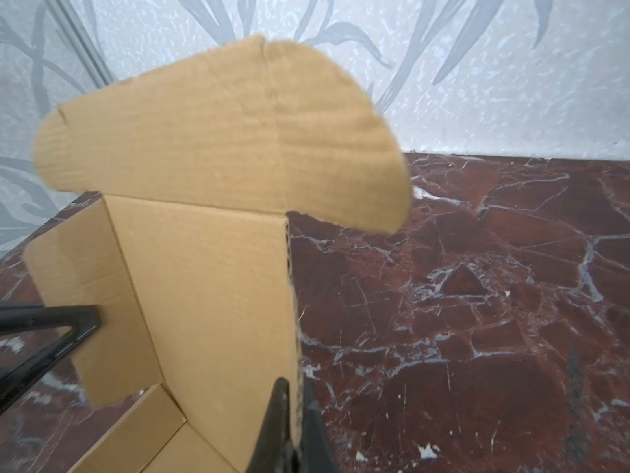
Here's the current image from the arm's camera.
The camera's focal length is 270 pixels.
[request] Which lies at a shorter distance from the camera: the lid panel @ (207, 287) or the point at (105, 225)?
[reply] The lid panel @ (207, 287)
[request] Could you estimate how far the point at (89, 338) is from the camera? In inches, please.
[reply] 6.4in
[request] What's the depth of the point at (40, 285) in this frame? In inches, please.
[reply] 5.7in
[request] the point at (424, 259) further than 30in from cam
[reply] Nope
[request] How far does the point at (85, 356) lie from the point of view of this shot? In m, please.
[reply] 0.164m
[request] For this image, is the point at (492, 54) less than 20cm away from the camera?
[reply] Nope
